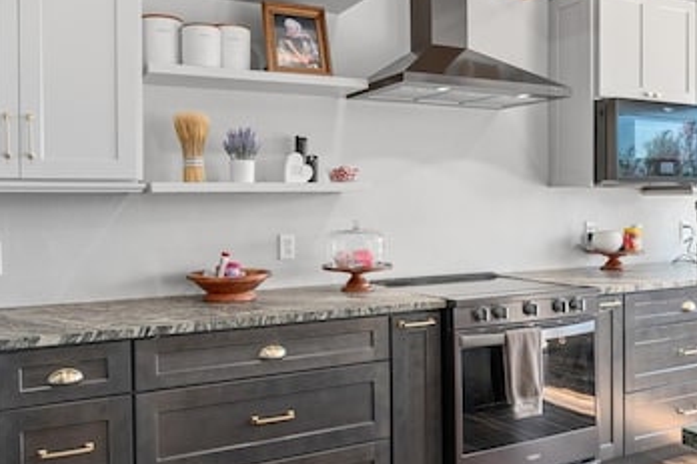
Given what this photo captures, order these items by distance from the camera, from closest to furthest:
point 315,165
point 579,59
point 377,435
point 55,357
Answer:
point 55,357 → point 377,435 → point 315,165 → point 579,59

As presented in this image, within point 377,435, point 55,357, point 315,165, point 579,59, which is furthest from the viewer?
point 579,59

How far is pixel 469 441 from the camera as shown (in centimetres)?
268

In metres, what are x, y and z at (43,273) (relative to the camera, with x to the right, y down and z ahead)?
(-1.21, 0.16, 2.56)

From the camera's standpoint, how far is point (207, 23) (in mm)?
2804

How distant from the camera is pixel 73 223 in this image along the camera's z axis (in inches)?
102

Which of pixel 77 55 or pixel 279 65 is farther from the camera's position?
pixel 279 65

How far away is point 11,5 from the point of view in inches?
84.1

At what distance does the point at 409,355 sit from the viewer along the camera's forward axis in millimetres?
2608

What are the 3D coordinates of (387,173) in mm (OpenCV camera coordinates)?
(194, -302, 3292)

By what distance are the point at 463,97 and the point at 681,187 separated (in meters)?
1.59

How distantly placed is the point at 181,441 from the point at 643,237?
10.3 ft

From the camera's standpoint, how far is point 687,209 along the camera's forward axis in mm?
4299

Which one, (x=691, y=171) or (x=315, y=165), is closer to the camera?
(x=315, y=165)

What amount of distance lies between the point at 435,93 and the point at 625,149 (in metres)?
1.14

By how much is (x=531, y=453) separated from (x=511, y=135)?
169cm

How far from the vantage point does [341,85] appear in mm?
2814

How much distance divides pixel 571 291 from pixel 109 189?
200 centimetres

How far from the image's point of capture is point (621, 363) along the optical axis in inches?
124

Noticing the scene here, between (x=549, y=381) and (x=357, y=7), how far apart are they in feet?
6.41

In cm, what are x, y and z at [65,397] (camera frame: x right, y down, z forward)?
(-87, 51, 201)

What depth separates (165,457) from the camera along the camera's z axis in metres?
2.17

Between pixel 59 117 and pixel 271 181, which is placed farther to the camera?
pixel 271 181
